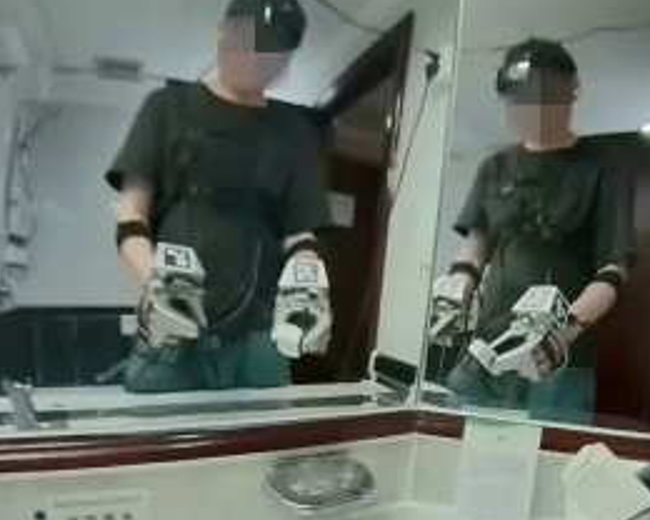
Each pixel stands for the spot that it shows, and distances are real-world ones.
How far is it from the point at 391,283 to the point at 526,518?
76.0 cm

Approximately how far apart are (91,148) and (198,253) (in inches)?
71.97

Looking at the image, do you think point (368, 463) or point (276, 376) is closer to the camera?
point (368, 463)

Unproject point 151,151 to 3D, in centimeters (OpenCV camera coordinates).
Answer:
(-40.4, -26.7, 89.9)

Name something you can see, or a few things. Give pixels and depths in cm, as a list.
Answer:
- soap dish [318,481]: 32.9 cm

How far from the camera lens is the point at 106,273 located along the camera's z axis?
2.268 metres

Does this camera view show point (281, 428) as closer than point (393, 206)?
Yes

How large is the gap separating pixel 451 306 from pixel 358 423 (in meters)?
0.183

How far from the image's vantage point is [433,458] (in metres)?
0.408

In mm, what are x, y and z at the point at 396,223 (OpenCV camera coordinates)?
(193, -104, 1055)

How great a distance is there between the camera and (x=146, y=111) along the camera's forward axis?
915mm

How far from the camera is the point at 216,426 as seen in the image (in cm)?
34.2

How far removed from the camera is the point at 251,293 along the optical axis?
955 mm

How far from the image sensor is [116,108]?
7.373 ft

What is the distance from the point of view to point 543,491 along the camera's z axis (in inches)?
13.91

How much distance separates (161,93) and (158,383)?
2.290 ft

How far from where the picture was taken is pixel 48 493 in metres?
0.270

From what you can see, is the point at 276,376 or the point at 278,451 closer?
the point at 278,451
